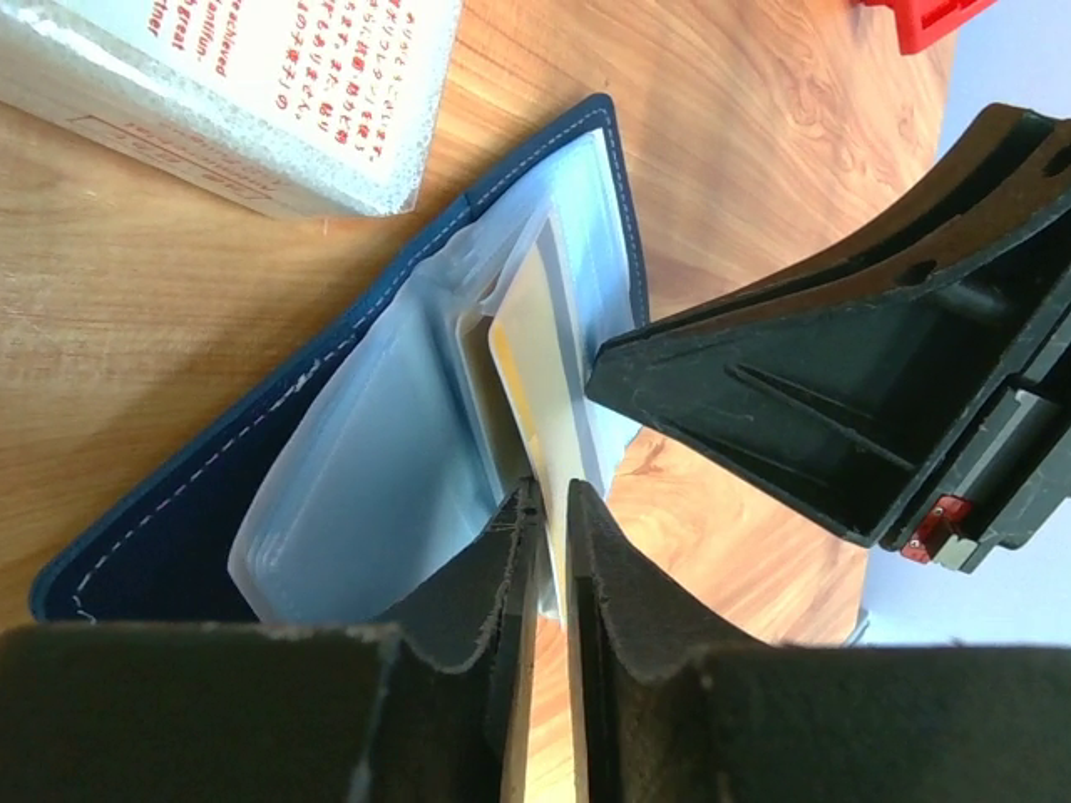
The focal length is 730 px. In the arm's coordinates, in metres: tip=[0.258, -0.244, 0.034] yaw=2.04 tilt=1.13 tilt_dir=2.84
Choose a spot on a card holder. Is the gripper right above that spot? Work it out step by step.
Card holder: at (139, 569)
Where the gripper would land: (447, 470)
Offset right in the picture ≈ -0.073 m
Offset up in the picture ≈ 0.002 m
Picture right, in the arm's axes = (cos(yaw), sin(yaw)) = (cos(2.04), sin(2.04)) = (-0.452, 0.892)
Picture up, in the arm's axes = (-sin(yaw), cos(yaw)) = (-0.892, -0.452)
Move = offset right × picture right + offset up × picture up = -0.073 × (-0.452, 0.892) + 0.002 × (-0.892, -0.452) = (0.031, -0.066) m
New position = tip + move = (0.258, -0.244) + (0.031, -0.066) = (0.289, -0.310) m
Distance to move = √(0.031² + (-0.066)²) = 0.073 m
Lined up (within 0.02 m)? 0.073 ≥ 0.02, so no
